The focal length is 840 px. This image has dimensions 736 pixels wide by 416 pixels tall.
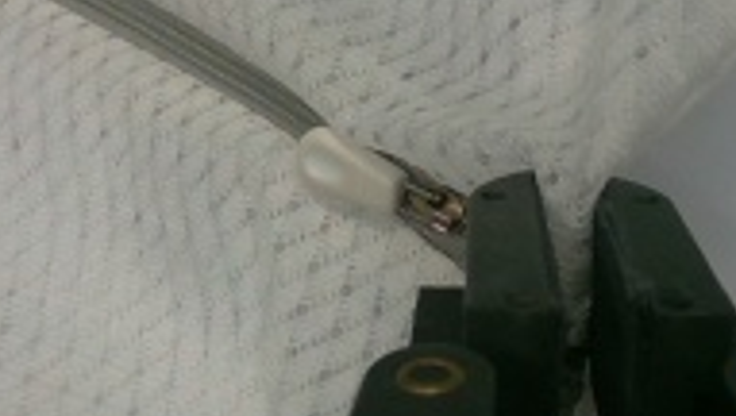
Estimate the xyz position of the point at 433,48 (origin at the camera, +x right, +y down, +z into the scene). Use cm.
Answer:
(1.1, -2.6, 13.4)

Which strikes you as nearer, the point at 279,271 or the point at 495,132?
the point at 495,132

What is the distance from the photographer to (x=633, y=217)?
91 mm

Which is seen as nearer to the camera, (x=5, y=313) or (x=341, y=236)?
(x=341, y=236)

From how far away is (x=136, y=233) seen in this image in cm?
15.6

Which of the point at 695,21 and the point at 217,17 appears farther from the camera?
the point at 217,17

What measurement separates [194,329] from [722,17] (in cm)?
9.8

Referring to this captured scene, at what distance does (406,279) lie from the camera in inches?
5.02

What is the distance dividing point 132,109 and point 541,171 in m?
0.084

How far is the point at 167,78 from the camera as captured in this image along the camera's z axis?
161 millimetres

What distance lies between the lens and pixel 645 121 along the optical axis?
0.368 feet

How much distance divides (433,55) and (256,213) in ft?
0.132

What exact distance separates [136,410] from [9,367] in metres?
0.026

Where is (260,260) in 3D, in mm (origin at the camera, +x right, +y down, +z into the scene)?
(-17, 9, 143)

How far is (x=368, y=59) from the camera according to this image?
136 millimetres

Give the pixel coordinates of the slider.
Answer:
(348, 175)

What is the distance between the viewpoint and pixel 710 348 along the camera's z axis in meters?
0.071

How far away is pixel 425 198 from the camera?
0.121 metres
